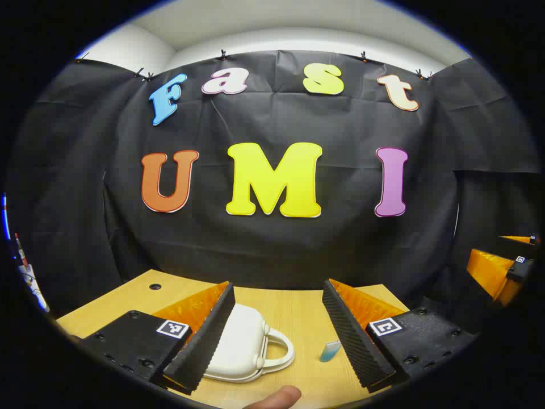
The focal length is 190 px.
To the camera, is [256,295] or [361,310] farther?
[256,295]

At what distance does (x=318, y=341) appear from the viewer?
347 millimetres

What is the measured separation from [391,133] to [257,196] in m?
0.63

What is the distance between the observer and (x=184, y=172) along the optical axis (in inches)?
26.09

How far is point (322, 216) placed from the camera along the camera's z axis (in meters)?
0.62

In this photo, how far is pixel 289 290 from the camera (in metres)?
0.64

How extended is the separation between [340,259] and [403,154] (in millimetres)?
560

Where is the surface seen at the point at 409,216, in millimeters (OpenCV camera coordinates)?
(556, 50, 586)

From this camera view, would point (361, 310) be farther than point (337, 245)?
No

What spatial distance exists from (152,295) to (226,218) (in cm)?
45.1

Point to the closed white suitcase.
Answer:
(246, 349)

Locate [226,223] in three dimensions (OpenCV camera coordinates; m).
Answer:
(-0.168, 0.078, 0.648)

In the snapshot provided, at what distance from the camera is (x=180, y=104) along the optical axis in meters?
0.66

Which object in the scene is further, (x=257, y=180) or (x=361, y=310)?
(x=257, y=180)

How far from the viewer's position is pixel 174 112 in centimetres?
66.7

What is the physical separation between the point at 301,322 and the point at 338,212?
1.454 feet

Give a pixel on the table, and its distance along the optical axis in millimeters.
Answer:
(291, 309), 511 millimeters

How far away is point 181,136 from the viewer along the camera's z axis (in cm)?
66.9

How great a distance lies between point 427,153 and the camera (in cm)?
55.2
